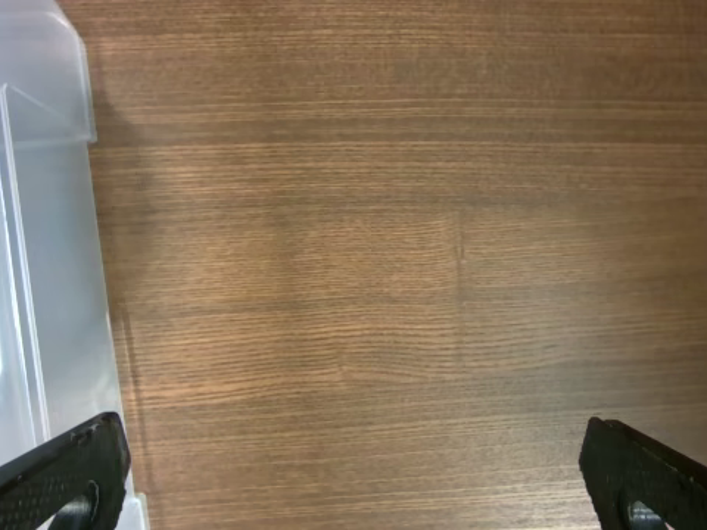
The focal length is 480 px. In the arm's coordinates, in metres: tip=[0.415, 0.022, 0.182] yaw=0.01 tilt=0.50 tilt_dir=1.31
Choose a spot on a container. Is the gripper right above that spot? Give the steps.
Container: pixel (9, 52)
Spot straight below the gripper: (321, 337)
Error right in the picture ~ -0.116 m
Error up in the picture ~ 0.111 m
Picture right, in the arm's axes = (cos(yaw), sin(yaw)) = (cos(0.01), sin(0.01)) = (1.000, 0.010)
Picture up, in the arm's axes = (-sin(yaw), cos(yaw)) = (-0.010, 1.000)
Move = error right * picture right + error up * picture up = -0.116 * (1.000, 0.010) + 0.111 * (-0.010, 1.000) = (-0.117, 0.110) m
Target = tip + move = (0.415, 0.022) + (-0.117, 0.110) = (0.298, 0.132) m
Distance to move = sqrt((-0.117)**2 + 0.110**2) = 0.161 m
Lined up (within 0.02 m)? 0.161 >= 0.02, so no
